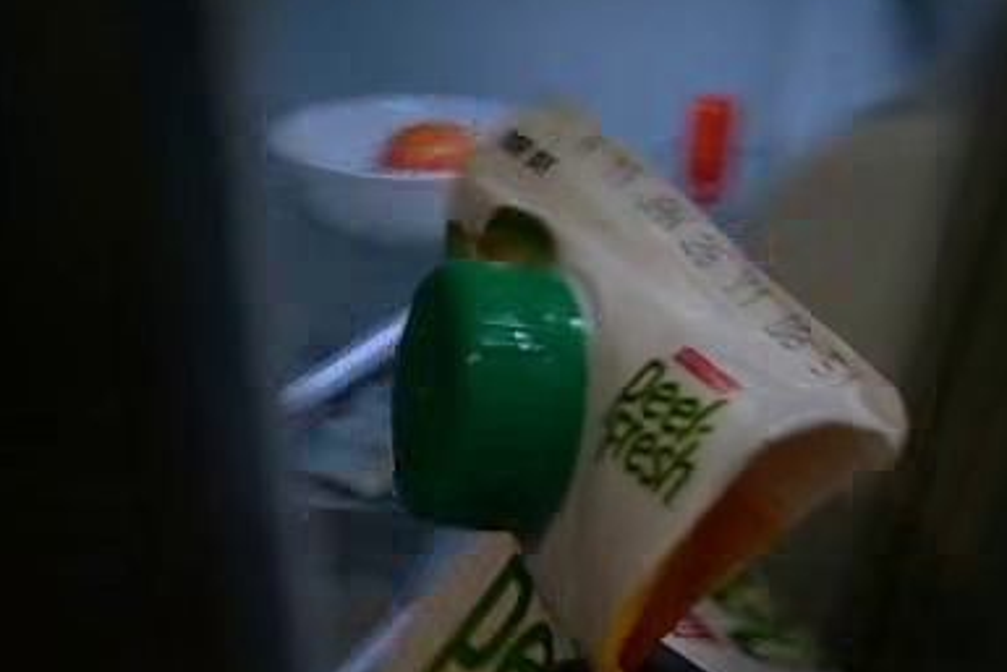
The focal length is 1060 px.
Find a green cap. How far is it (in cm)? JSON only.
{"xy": [493, 362], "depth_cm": 9.8}
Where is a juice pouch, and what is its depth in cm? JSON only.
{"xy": [618, 401], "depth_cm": 9.7}
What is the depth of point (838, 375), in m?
0.092
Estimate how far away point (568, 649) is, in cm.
10.3
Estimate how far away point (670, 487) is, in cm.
8.8
